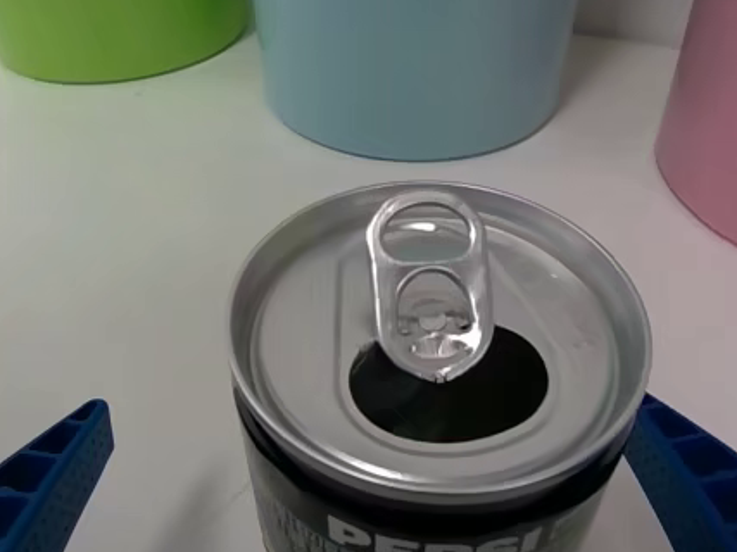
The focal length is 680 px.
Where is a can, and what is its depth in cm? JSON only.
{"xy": [427, 428], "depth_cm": 7.4}
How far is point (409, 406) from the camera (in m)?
0.077
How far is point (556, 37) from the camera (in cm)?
29.1
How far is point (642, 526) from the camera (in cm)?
16.6
